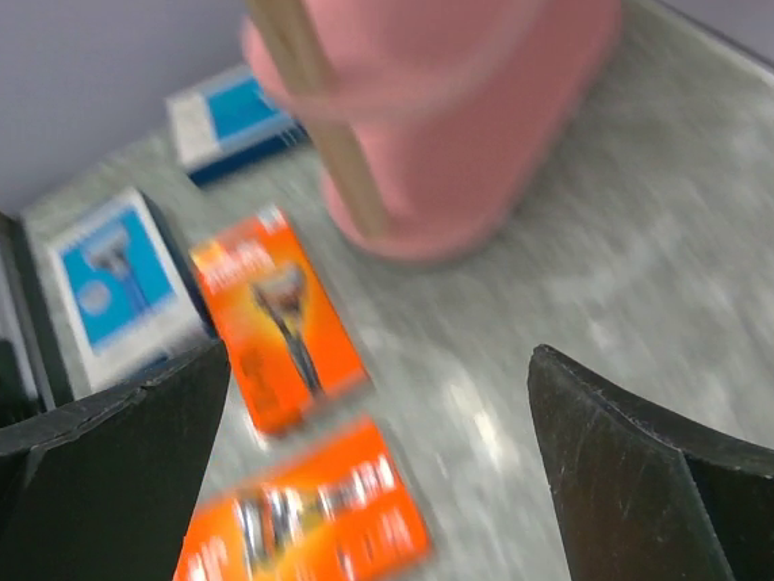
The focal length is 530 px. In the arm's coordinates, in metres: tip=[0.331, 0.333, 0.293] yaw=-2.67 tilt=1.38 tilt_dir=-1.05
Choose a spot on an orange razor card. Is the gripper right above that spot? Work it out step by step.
Orange razor card: at (294, 359)
Going straight down, the gripper lands at: (468, 493)
Offset right in the image ≈ -0.135 m
Offset up in the image ≈ 0.103 m
Image right, in the arm's axes = (cos(yaw), sin(yaw)) = (cos(-2.67), sin(-2.67)) = (-0.891, -0.454)
Image up, in the arm's axes = (-sin(yaw), cos(yaw)) = (0.454, -0.891)
Move = offset right · image right + offset up · image up = -0.135 · (-0.891, -0.454) + 0.103 · (0.454, -0.891) = (0.167, -0.030) m
New position = tip + move = (0.331, 0.333) + (0.167, -0.030) = (0.498, 0.303) m
Distance to move = √(0.167² + (-0.030)²) = 0.170 m
Lined up (within 0.02 m)? 0.170 ≥ 0.02, so no
